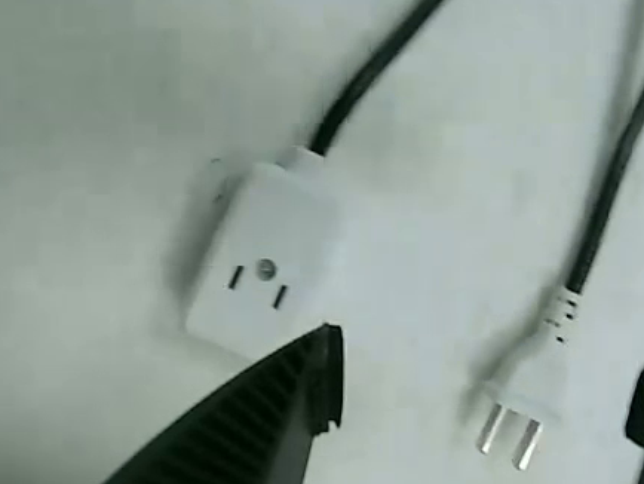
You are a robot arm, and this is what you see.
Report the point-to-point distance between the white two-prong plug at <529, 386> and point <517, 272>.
3.3 centimeters
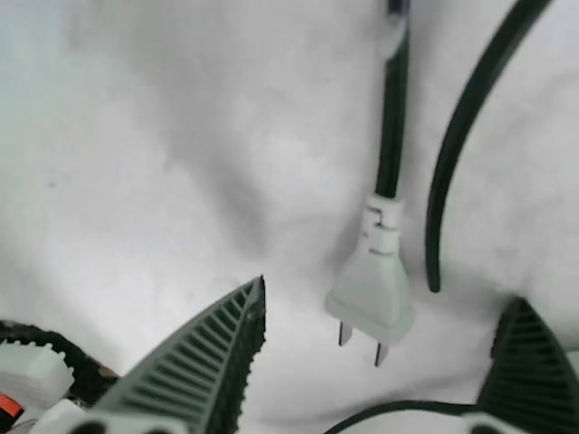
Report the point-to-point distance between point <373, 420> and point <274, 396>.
4.3 centimeters
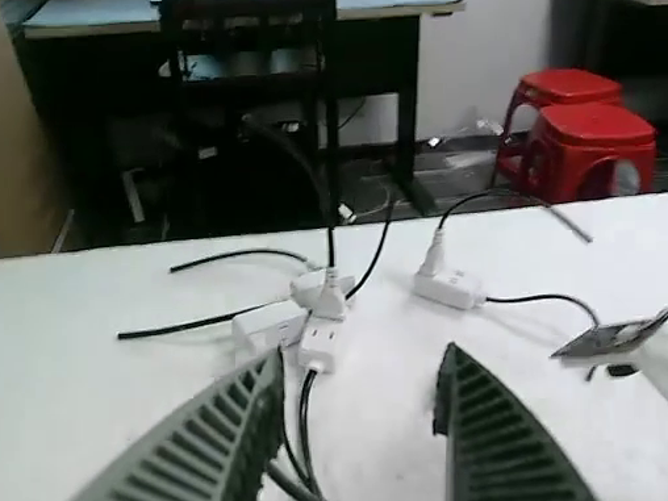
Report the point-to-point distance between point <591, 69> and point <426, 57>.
59.5 centimeters
